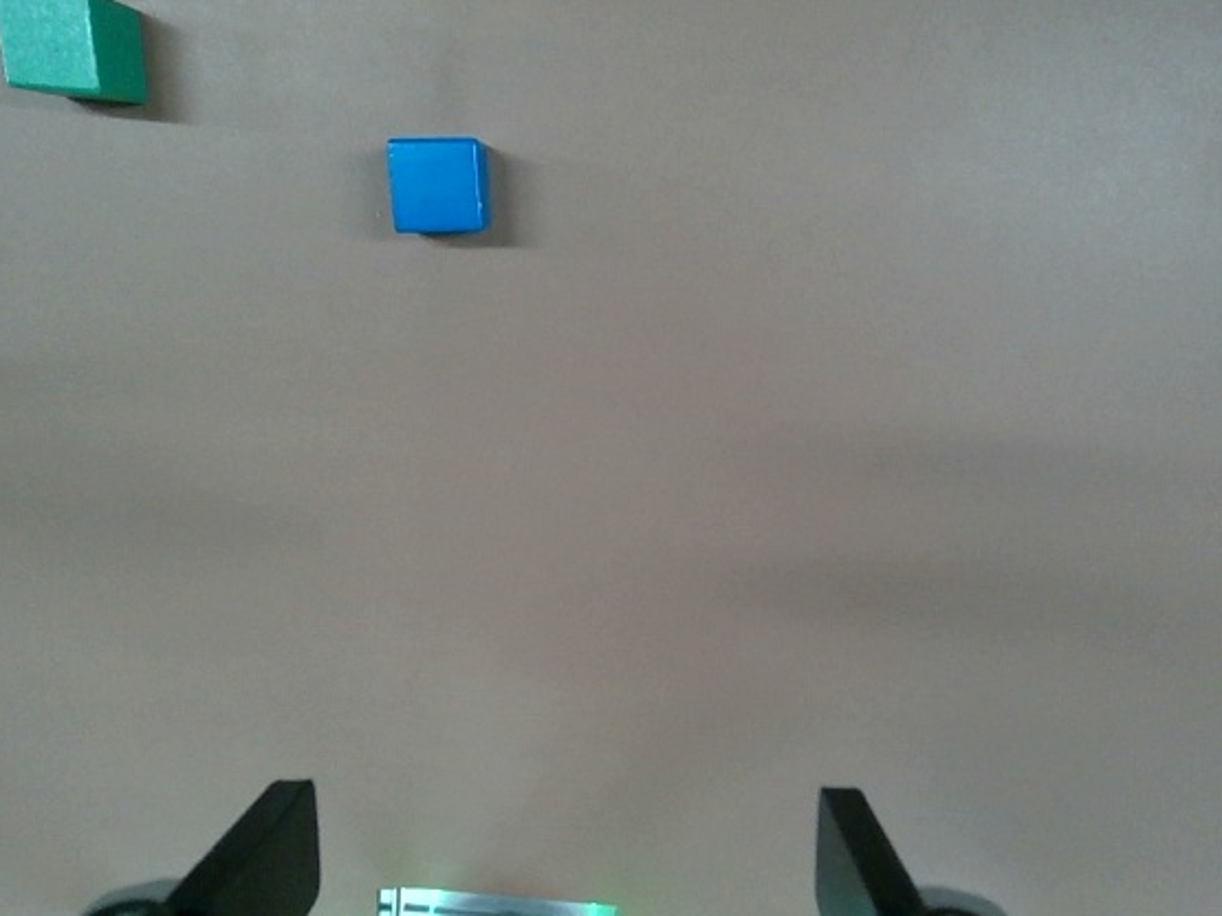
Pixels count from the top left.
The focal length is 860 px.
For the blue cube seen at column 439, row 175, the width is 0.053 m.
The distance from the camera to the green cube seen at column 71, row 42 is 0.440 m.
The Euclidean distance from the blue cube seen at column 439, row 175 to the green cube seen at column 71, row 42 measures 0.198 m.
